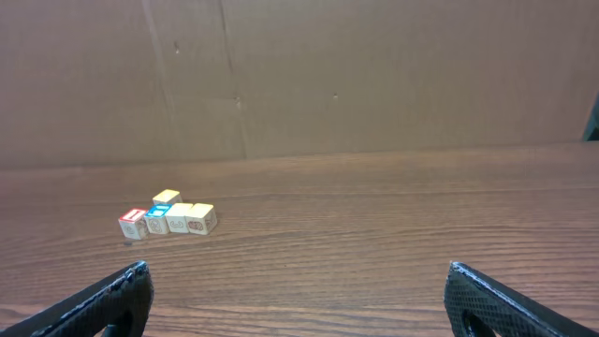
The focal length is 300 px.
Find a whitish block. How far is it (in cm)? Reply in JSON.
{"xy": [132, 221], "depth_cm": 41.3}
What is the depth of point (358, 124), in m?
0.60
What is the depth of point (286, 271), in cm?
34.5
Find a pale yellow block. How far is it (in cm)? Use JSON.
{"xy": [200, 215], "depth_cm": 41.3}
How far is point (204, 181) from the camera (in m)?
0.57
